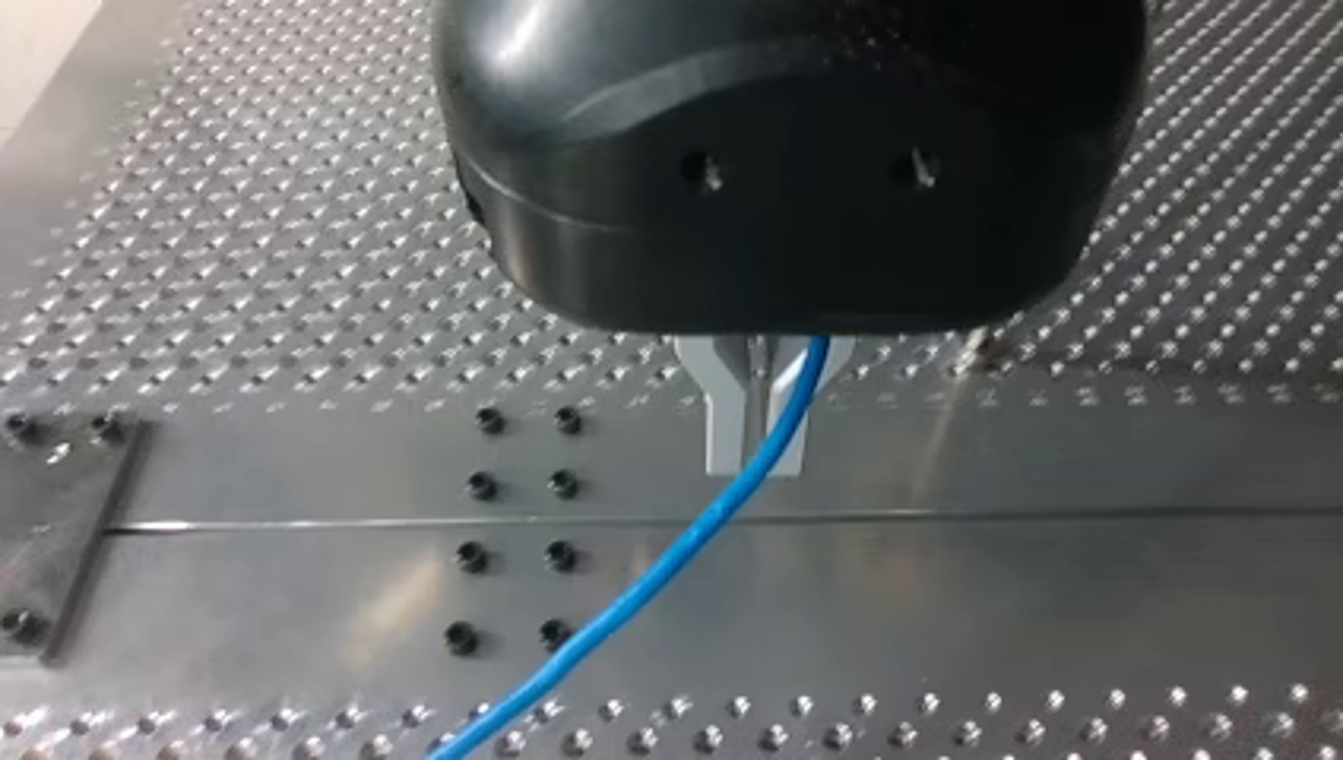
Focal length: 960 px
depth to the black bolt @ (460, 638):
0.31 metres
